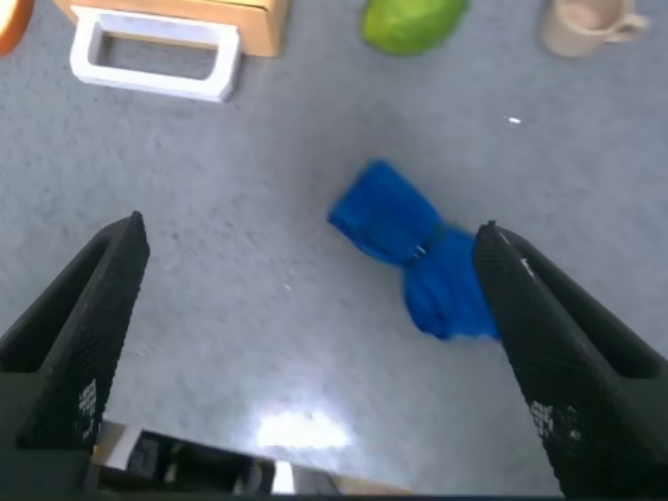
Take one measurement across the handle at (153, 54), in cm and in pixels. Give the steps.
Physical size ≈ 14.9 cm
Edges: (72, 44), (237, 65)
Apparent size = √((237 − 72)² + (65 − 44)²) = 166 px
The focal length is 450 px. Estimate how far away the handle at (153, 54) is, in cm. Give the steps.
Depth = focal length × physical size / apparent size = 450 × 14.9 / 166 = 40.4 cm
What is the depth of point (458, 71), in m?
0.397
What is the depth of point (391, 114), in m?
0.399
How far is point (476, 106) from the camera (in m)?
0.391
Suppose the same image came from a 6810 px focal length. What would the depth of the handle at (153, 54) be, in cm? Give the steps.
Depth = focal length × physical size / apparent size = 6810 × 14.9 / 166 = 611.3 cm
